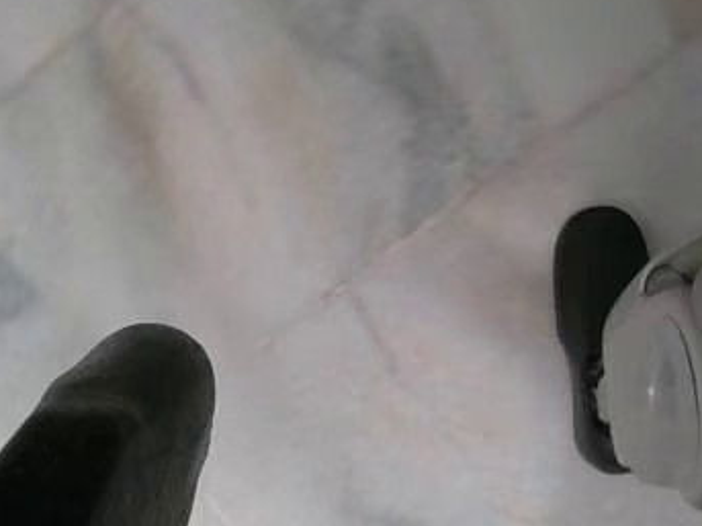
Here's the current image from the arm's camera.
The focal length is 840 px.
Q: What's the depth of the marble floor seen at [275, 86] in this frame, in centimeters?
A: 61.2 centimeters.
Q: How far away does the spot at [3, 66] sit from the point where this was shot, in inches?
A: The camera is 25.4 inches from the spot at [3, 66].
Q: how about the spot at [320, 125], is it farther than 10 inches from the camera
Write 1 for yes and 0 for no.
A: 1
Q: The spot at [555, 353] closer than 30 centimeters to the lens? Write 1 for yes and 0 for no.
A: 0
